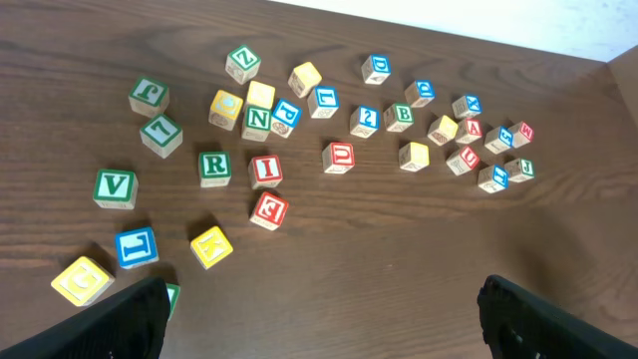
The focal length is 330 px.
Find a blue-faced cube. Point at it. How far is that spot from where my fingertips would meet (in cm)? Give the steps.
Where the fingertips would meet: pixel (318, 294), depth: about 9.5 cm
Blue-faced cube: pixel (322, 99), depth: about 42.1 cm
Forward = object depth - fingertip depth = 42.1 - 9.5 = 32.6 cm
Right of the fingertips: about 0.2 cm
Down from the fingertips: about -13.8 cm
Straight-line distance = sqrt(forward^2 + right^2 + down^2) = sqrt(32.6^2 + 0.2^2 + (-13.8)^2) = 35.4 cm
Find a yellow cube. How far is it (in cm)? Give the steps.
Pixel: (211, 247)
Opposite edges: (202, 234), (220, 260)
Size in the image = sqrt((220 - 202)^2 + (260 - 234)^2) = 32 px
Physical size: about 3.0 cm
Depth = focal length * physical size / size in the image = 330 * 3.0 / 32 = 30.9 cm
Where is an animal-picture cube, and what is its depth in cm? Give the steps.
Pixel: (150, 93)
Opposite edges: (141, 113), (158, 80)
Size in the image = sqrt((158 - 141)^2 + (113 - 80)^2) = 37 px
Physical size: about 4.0 cm
Depth = focal length * physical size / size in the image = 330 * 4.0 / 37 = 35.7 cm
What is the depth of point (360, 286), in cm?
39.2
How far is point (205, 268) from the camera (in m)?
0.334
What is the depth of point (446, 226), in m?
0.472
